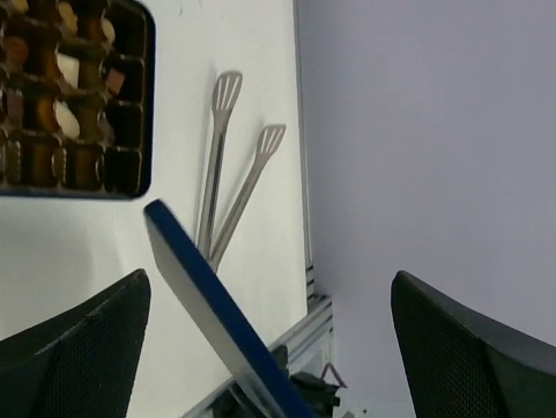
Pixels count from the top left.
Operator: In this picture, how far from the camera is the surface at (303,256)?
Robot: 849 mm.
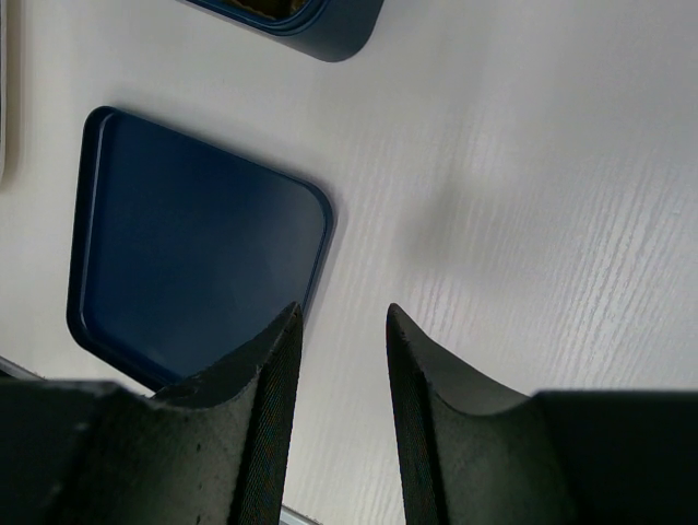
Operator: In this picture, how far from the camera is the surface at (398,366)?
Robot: 106 mm.
